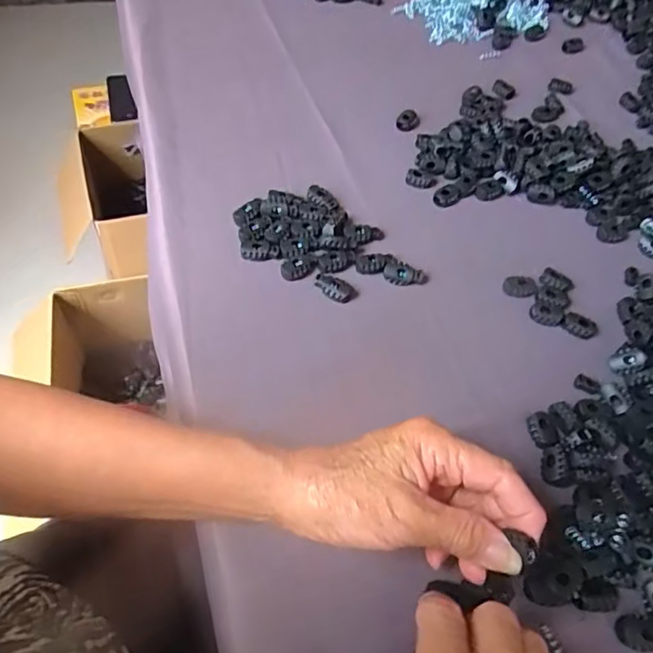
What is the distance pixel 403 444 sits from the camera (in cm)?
27.6

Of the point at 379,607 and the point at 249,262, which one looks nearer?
the point at 379,607

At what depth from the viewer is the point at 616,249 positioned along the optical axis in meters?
0.46

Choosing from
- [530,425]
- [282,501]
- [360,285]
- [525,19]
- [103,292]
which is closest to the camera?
[282,501]

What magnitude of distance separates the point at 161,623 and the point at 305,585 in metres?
0.12

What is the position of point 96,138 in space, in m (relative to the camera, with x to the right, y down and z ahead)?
(-0.413, -0.338, 1.010)

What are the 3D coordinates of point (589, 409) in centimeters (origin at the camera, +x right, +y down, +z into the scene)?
(17.1, 5.4, 36.8)

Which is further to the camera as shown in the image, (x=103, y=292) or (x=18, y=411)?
(x=103, y=292)

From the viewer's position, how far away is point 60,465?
0.917ft

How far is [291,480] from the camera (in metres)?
0.27

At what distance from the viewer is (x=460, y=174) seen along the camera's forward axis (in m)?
0.49

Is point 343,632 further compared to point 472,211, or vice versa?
point 472,211

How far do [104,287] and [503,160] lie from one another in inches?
23.53

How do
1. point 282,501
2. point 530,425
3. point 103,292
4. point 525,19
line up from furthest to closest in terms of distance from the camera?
1. point 103,292
2. point 525,19
3. point 530,425
4. point 282,501

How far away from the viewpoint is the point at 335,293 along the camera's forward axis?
40.4 cm

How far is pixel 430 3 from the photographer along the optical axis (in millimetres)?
655

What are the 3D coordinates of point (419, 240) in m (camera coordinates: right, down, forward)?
(0.074, -0.069, 0.454)

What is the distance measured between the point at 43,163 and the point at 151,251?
4.527 ft

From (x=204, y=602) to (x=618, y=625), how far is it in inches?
9.76

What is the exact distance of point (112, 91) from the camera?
3.768 ft

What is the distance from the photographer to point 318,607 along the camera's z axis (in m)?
0.30

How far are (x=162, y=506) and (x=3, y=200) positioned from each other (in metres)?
1.61

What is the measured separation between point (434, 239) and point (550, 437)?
180 mm
